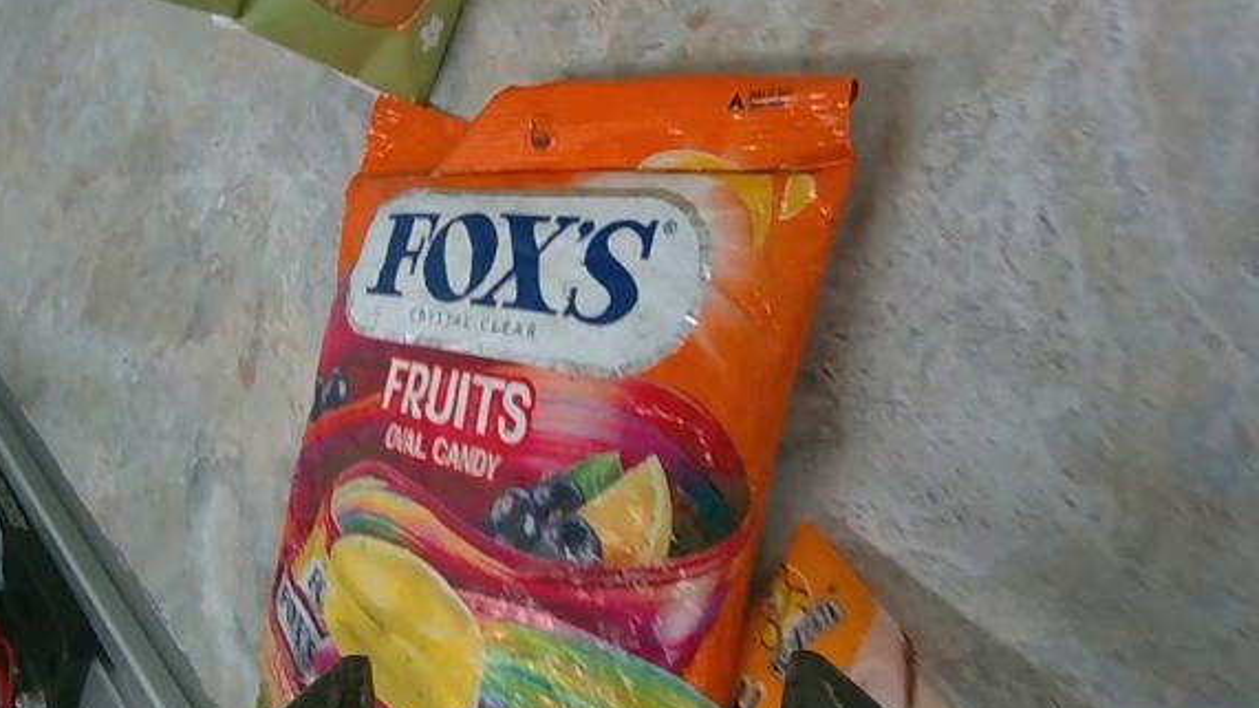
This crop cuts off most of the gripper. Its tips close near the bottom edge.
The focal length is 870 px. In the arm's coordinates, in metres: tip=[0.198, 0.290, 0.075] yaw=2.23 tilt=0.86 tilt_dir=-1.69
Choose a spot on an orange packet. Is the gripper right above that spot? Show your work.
Orange packet: at (821, 592)
Spot straight below the gripper: (796, 633)
Error right in the picture ~ 0.003 m
Error up in the picture ~ 0.006 m
Picture right, in the arm's axes = (cos(yaw), sin(yaw)) = (cos(2.23), sin(2.23)) = (-0.612, 0.790)
Picture up, in the arm's axes = (-sin(yaw), cos(yaw)) = (-0.790, -0.612)
Move = error right * picture right + error up * picture up = 0.003 * (-0.612, 0.790) + 0.006 * (-0.790, -0.612) = (-0.007, -0.001) m
Target = tip + move = (0.198, 0.290) + (-0.007, -0.001) = (0.191, 0.289) m
Distance to move = sqrt((-0.007)**2 + (-0.001)**2) = 0.007 m
Lined up (within 0.02 m)? 0.007 < 0.02, so yes
